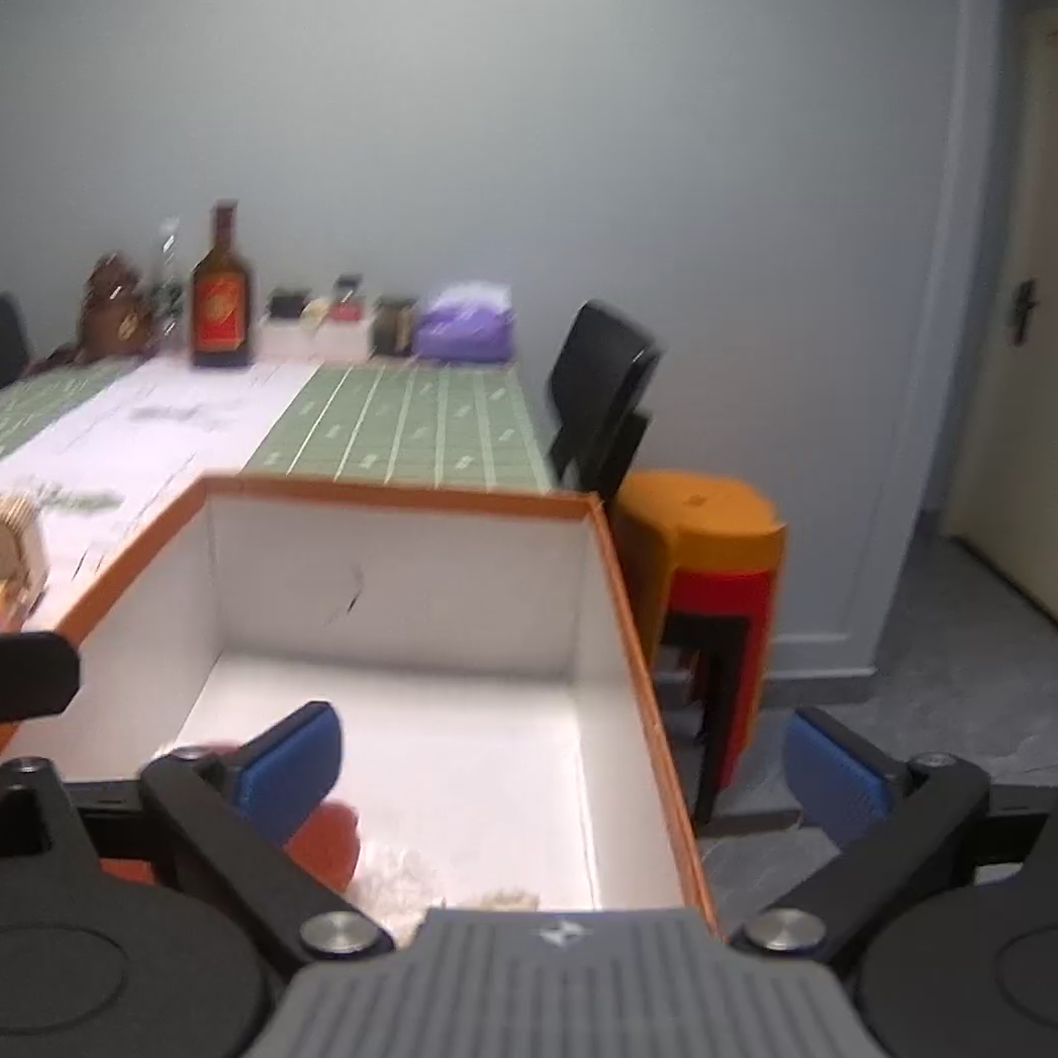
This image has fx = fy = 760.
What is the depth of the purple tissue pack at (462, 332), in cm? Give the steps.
Physical span ≈ 15.2 cm
Endpoints: (415, 331), (512, 334)
Apparent span = sqrt((512 - 415)^2 + (334 - 331)^2) = 97 px
Distance = focal length * physical span / apparent span = 760 * 15.2 / 97 = 119.1 cm
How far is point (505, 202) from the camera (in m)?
1.15
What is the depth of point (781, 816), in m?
1.35
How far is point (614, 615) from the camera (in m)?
0.30
